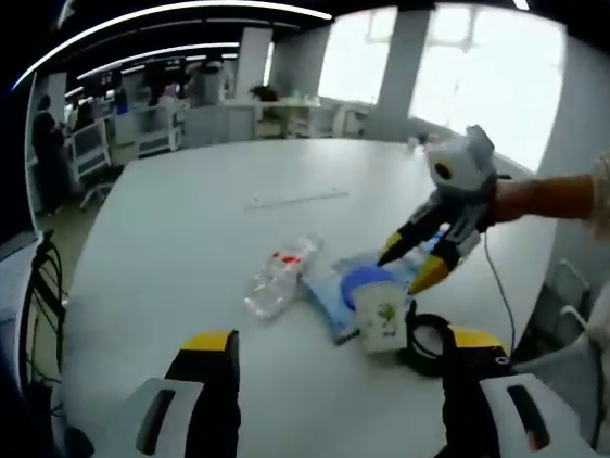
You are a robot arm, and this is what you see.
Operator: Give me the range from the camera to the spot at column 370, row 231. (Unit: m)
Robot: 0.498 m.
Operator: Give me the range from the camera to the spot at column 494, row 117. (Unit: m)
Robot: 1.521 m.
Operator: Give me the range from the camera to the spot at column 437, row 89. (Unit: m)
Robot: 2.005 m.
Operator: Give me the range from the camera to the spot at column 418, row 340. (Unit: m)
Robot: 0.277 m.
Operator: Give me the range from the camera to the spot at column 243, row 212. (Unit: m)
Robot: 0.518 m.
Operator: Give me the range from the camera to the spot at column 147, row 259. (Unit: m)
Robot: 0.361 m.
